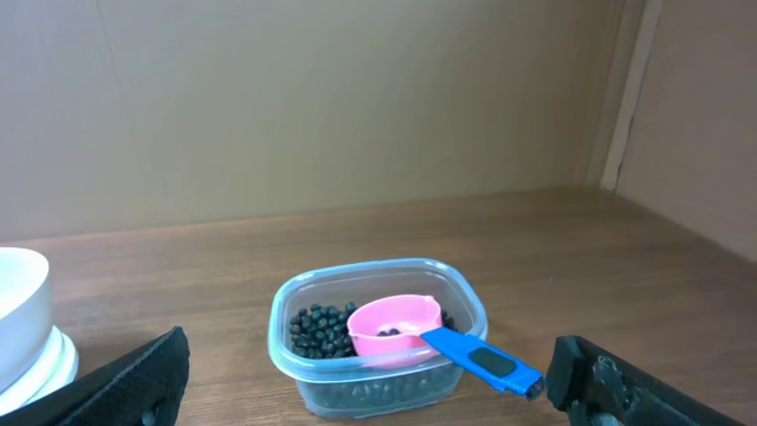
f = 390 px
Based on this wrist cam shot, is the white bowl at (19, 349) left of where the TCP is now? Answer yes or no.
Yes

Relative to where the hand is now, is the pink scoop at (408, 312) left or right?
That's right.

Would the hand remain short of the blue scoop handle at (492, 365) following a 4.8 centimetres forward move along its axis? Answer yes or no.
Yes

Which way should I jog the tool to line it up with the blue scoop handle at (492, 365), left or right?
That's right.

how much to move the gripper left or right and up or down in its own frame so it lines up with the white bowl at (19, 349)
It's 25.1 centimetres left and 12.8 centimetres down in the gripper's frame.

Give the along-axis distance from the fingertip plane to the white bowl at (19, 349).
Roughly 13.0 centimetres.

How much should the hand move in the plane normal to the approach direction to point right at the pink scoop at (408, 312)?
The sideways and vertical offset from the gripper's axis to the pink scoop at (408, 312) is 2.8 centimetres right and 14.6 centimetres down.

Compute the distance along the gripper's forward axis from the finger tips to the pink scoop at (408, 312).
About 19.4 centimetres, forward only.

